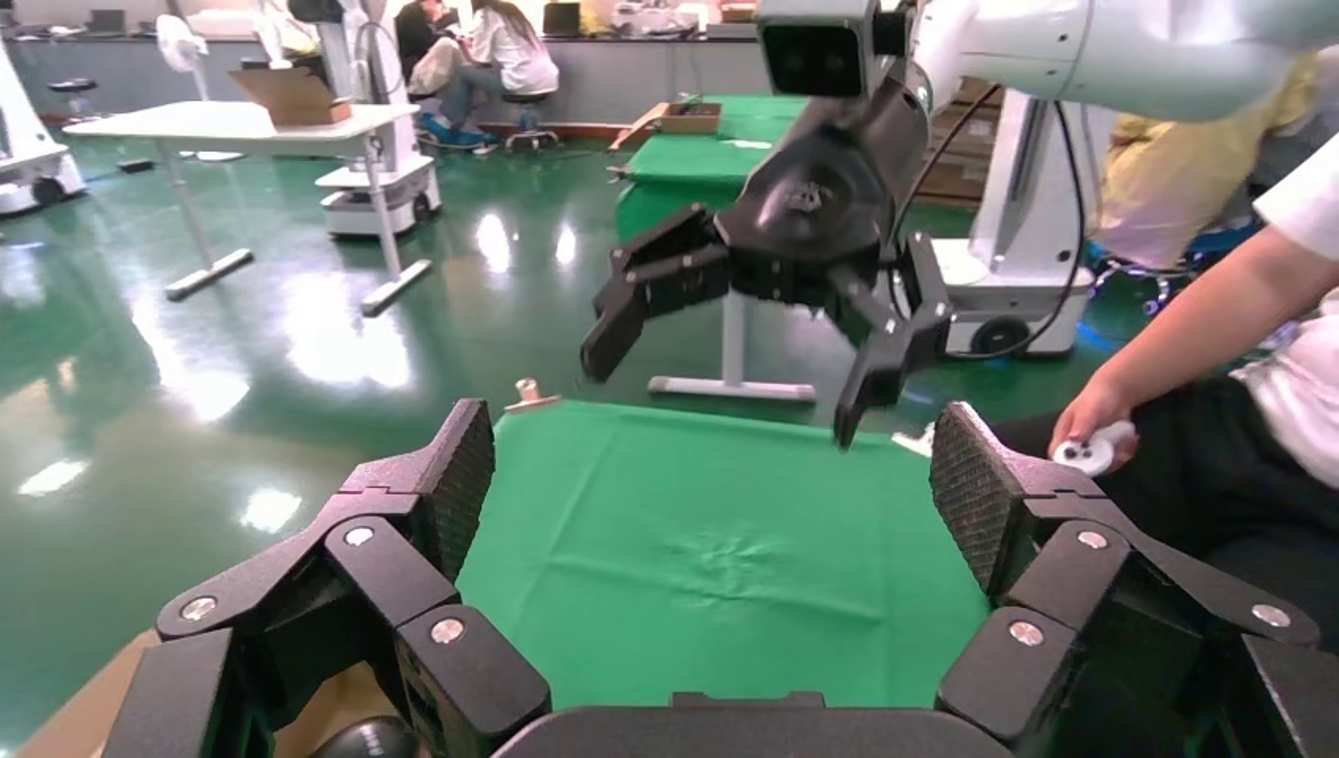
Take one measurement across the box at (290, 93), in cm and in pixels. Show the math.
Physical size ≈ 21.1 cm
Edges: (290, 68), (290, 125)
Apparent size = 125 - 68 = 57 px
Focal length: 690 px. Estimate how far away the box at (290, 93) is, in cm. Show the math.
Depth = focal length * physical size / apparent size = 690 * 21.1 / 57 = 255.4 cm
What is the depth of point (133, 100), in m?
5.30
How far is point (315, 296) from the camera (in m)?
2.96
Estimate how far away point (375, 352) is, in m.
2.55
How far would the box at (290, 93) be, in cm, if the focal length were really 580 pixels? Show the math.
Depth = focal length * physical size / apparent size = 580 * 21.1 / 57 = 214.7 cm
